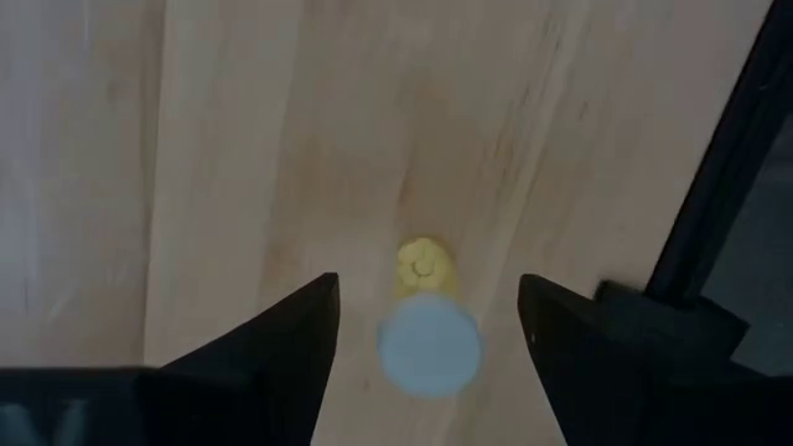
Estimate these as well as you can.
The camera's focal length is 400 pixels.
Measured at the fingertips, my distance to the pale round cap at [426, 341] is 15 mm.
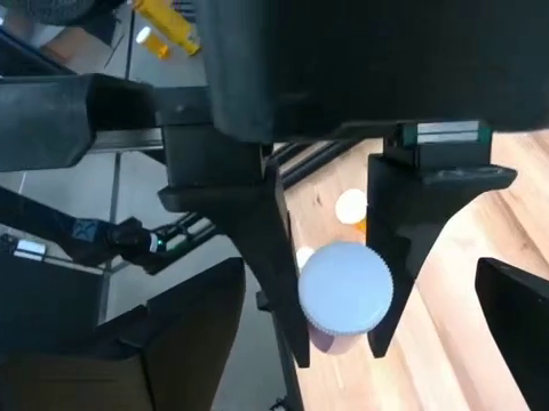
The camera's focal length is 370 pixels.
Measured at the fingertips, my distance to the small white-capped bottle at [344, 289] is 8 mm.
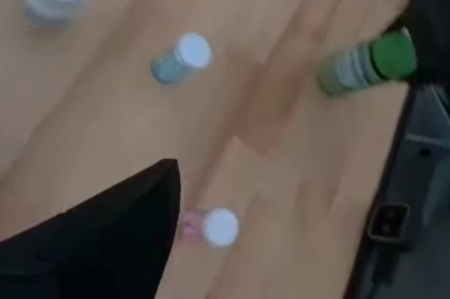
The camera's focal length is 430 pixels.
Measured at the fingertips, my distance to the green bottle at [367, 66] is 329 mm.
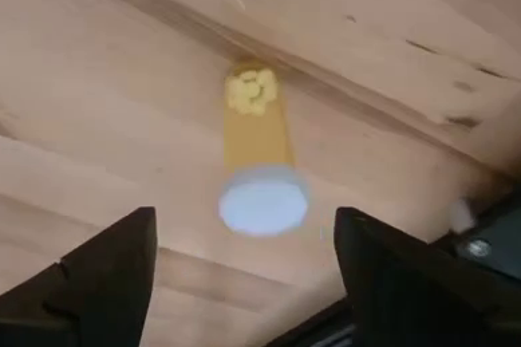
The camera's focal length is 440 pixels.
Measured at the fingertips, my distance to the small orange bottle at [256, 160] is 26 mm.
